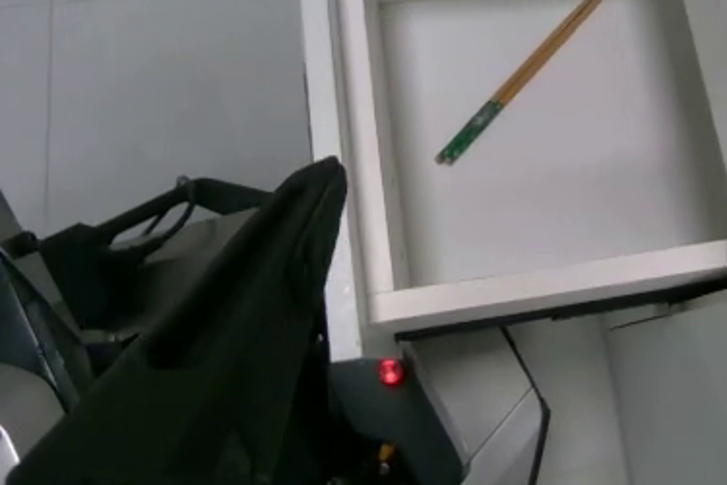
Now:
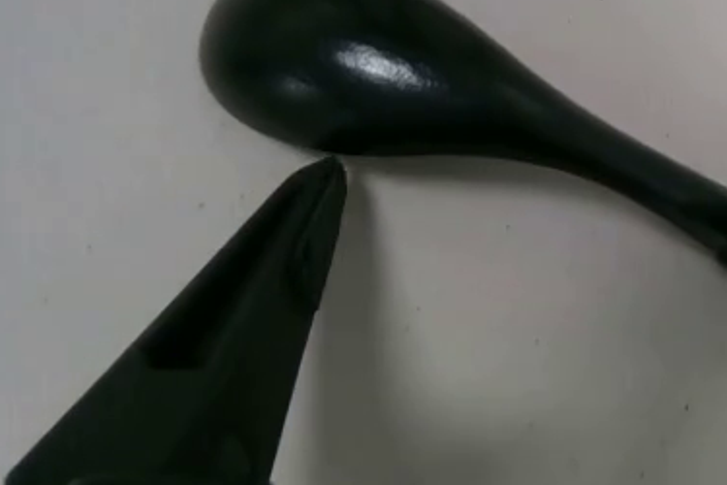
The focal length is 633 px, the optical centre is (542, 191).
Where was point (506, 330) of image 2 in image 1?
out of view
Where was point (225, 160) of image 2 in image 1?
out of view
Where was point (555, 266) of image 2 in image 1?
out of view
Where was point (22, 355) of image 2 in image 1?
out of view
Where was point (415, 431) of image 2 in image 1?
out of view
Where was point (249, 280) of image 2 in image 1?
on the gripper
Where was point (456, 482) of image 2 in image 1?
out of view
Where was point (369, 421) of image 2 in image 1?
out of view
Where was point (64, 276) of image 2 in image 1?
out of view
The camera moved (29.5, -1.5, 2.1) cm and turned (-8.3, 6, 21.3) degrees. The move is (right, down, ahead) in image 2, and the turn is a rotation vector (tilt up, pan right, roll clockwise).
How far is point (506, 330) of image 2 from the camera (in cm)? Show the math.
In image 1: out of view, so can't triangulate
Depth by eye ~ 15.2 cm
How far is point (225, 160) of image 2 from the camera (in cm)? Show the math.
In image 1: out of view, so can't triangulate
Depth by eye ~ 14.8 cm
